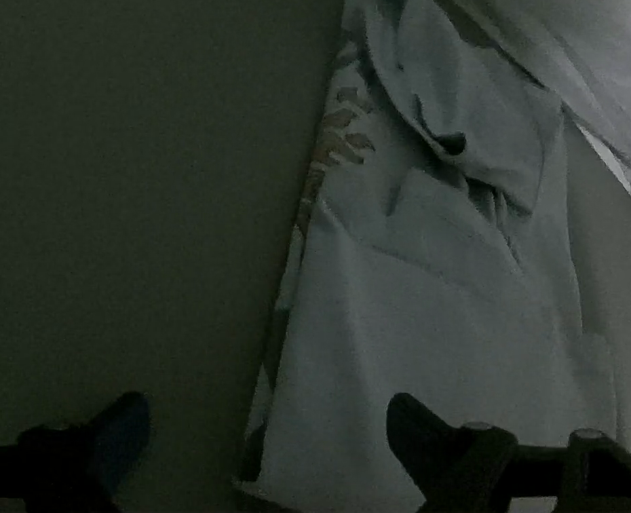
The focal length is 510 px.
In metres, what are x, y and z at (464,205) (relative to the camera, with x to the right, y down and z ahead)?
(0.091, -0.031, 0.293)

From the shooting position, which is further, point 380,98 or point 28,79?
point 380,98

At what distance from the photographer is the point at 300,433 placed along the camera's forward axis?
184 millimetres

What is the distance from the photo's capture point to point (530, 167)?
372mm

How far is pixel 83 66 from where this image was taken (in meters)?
0.198

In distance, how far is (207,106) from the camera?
23.1cm

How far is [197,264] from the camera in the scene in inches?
7.66

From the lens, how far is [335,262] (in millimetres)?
223

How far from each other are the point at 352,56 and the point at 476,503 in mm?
295

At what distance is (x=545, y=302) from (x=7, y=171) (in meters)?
0.331

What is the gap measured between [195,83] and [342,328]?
139mm

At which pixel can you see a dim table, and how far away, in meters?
[30,163], 0.168 meters

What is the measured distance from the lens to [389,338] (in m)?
0.227

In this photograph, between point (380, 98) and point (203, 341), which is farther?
point (380, 98)

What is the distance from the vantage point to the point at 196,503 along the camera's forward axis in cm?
15.5

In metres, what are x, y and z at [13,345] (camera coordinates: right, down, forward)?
(-0.100, 0.029, 0.140)

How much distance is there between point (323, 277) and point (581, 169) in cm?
46.2
